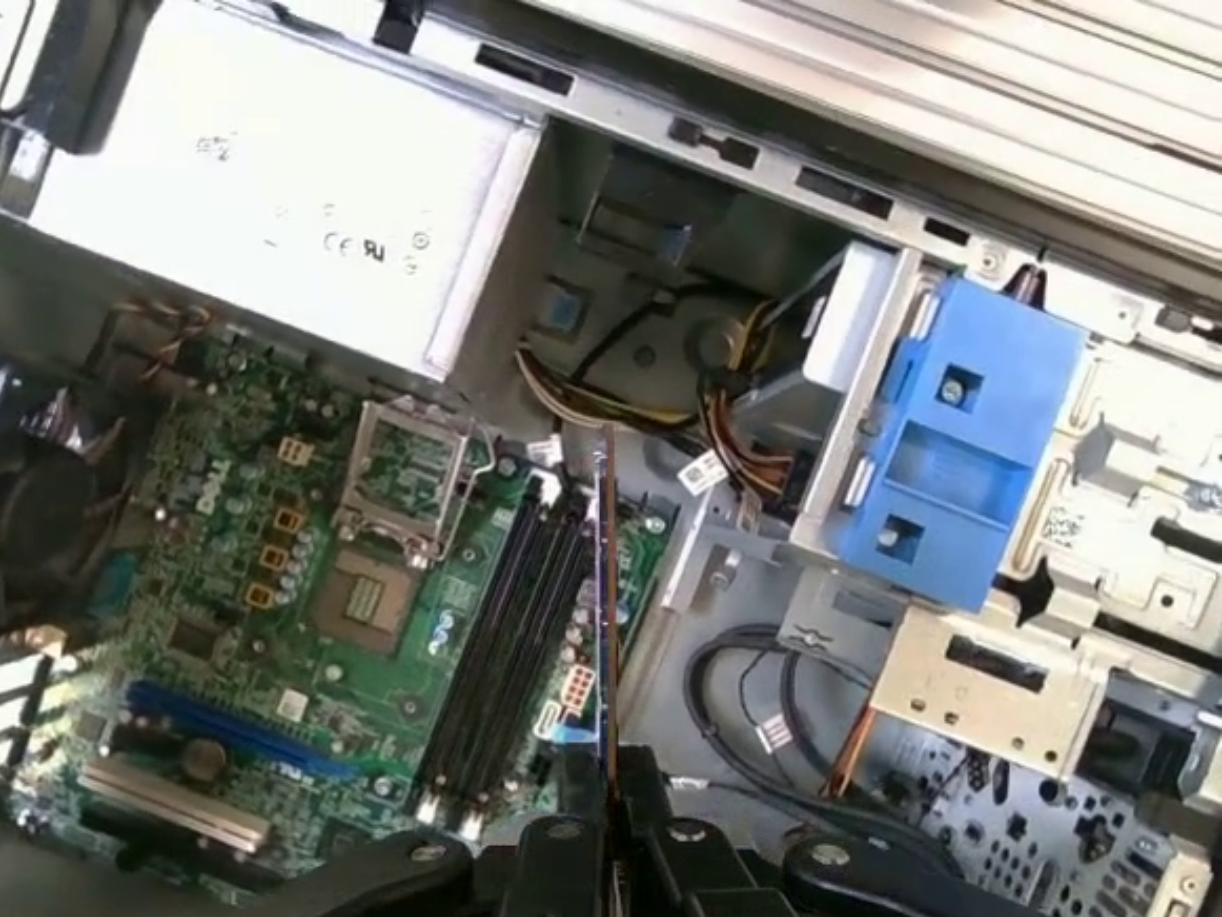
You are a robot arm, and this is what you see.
| 3D distance between the blue drive bracket near (949, 442) and the silvery power supply near (274, 192) | 0.199 m |
| the silvery power supply depth from viewpoint | 0.233 m |
| physical length of the blue drive bracket | 0.082 m |
